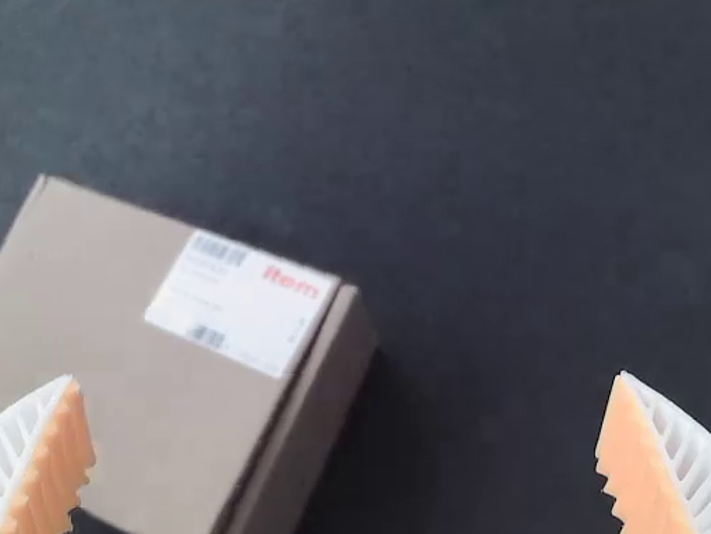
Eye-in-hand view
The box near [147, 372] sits 307 mm from the camera.
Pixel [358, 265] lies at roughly 418 mm from the camera.
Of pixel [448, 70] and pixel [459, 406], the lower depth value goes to pixel [459, 406].
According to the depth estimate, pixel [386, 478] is 372 mm from the camera.
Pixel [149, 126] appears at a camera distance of 477 mm.
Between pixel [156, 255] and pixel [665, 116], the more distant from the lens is pixel [665, 116].
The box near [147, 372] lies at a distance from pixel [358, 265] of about 149 mm.
